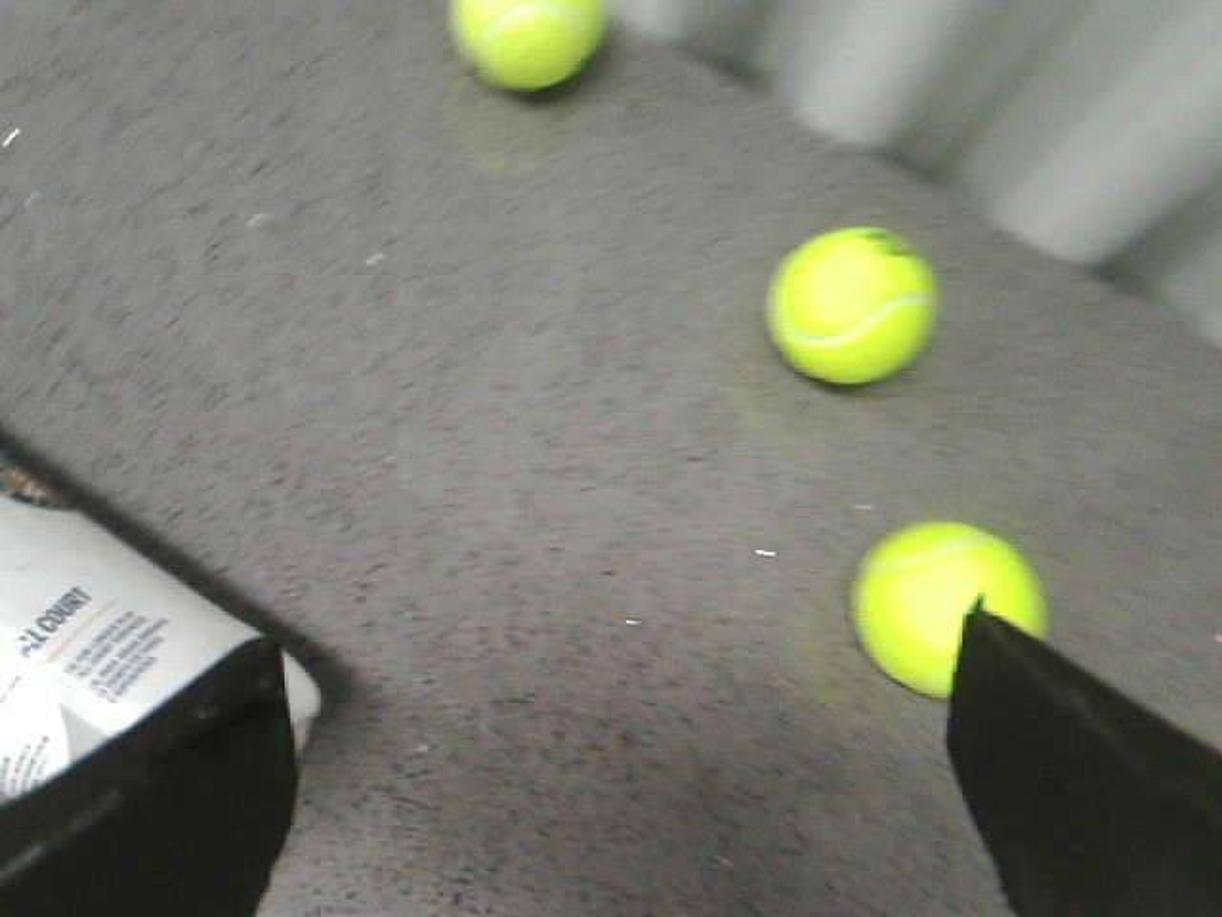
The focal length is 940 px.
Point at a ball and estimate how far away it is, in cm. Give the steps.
Location: (854, 291)
Endpoints: (766, 305), (936, 305)
Size in pixels = 936 - 766 = 170 px
Physical size ~ 7.1 cm
Depth = focal length * physical size / size in pixels = 940 * 7.1 / 170 = 39.3 cm
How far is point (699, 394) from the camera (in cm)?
42.4
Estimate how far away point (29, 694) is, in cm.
27.9
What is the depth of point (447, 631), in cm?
35.6
